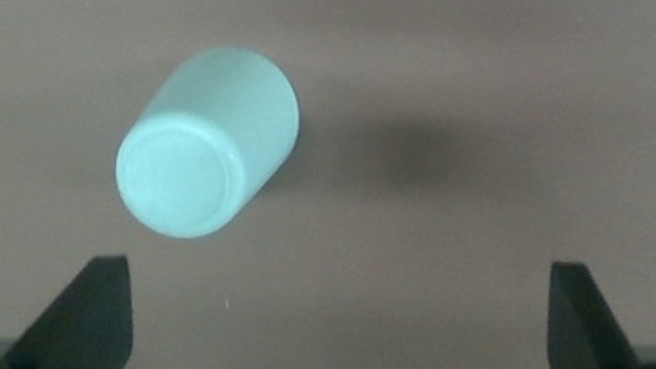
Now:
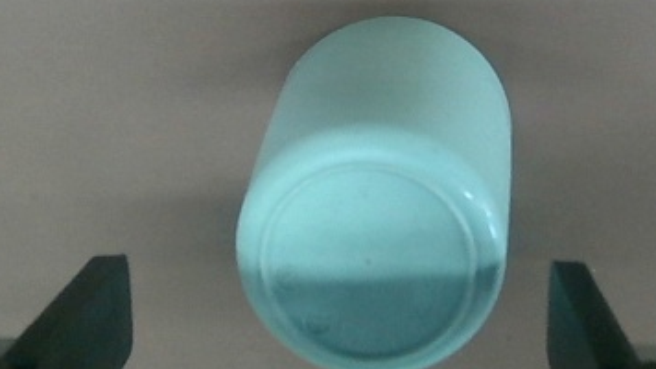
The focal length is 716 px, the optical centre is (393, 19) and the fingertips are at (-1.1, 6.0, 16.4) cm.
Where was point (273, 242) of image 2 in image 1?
[133, 162]
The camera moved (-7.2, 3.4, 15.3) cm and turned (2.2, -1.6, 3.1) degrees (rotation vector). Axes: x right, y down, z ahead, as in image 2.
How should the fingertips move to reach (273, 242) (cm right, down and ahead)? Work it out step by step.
Match in image 1: (133, 162)
Lens distortion: small
Corrected for the turn = (133, 162) rotated by (-2.2, 1.6, -3.1) degrees = (162, 203)
Parallax in x = 162 - 273 = -111 px
Pixels from centre = 162 - 393 = -231 px
Depth = (focal length * move right - pixels from centre * move ahead) / parallax = (716 * (-7.2) - (-231) * 15.3) / (-111) = (-5155.2 - (-3534.3)) / (-111) = -1620.9 / (-111) = 14.6 cm
Right of the camera = (x - centre x) * depth / focal length = (273 - 393) * 14.6 / 716 = -2.4 cm
Down from the camera = (y - centre y) * depth / focal length = (242 - 19) * 14.6 / 716 = 4.5 cm
Offset = (right, down, depth) - fingertips = (-2.4, 4.5, 14.6) - (-1.1, 6.0, 16.4) = (-1.3, -1.5, -1.8) cm
Would closing now pinch that exact spot? maybe
